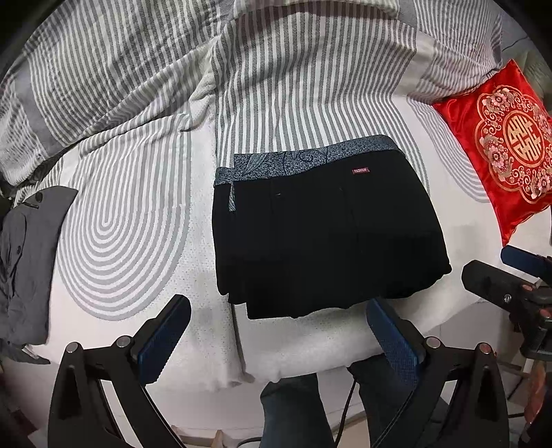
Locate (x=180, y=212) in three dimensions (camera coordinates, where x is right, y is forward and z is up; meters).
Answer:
(-0.148, 0.306, 0.036)

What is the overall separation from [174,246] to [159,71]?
1.033 ft

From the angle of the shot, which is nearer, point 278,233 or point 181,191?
point 278,233

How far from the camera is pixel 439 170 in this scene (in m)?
0.32

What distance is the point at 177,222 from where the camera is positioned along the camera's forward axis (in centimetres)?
30.5

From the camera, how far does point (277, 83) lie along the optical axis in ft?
1.03

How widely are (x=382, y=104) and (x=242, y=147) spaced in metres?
0.32

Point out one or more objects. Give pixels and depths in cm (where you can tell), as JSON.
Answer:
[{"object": "grey-and-white striped duvet", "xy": [145, 75], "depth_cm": 24.2}, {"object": "grey patterned waistband", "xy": [310, 159], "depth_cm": 25.0}, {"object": "bed", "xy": [310, 348], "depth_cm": 27.2}, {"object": "black pants", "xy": [320, 234], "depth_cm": 21.2}, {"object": "red embroidered cushion", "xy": [500, 145]}]

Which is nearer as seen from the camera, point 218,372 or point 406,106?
point 218,372

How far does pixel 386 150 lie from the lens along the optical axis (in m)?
0.24

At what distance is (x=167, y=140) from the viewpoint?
12.23 inches

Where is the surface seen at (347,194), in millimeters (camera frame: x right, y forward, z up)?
(79, 222, 46)

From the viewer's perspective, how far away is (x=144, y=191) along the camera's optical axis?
302 millimetres

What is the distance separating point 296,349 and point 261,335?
0.06 m

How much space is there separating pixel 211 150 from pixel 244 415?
97.4 cm

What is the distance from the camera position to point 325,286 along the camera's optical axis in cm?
20.1

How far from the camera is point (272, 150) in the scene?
0.31m
